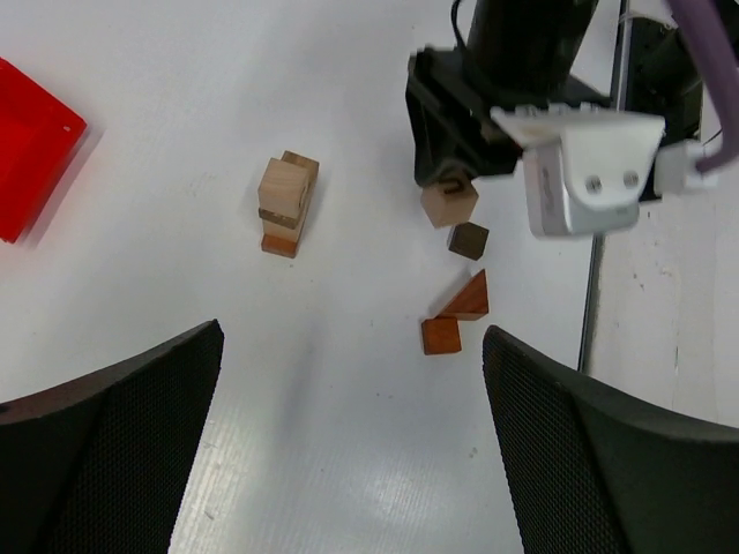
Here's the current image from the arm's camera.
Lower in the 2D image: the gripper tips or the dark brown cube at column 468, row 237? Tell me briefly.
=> The gripper tips are lower in the 2D image.
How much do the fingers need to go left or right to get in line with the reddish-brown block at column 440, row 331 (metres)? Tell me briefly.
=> Should be 0.067 metres to the right.
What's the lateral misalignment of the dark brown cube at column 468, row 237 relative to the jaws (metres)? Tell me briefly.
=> 0.097 metres to the right, roughly.
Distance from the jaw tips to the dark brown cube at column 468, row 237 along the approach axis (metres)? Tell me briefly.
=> I'd say 0.222 metres.
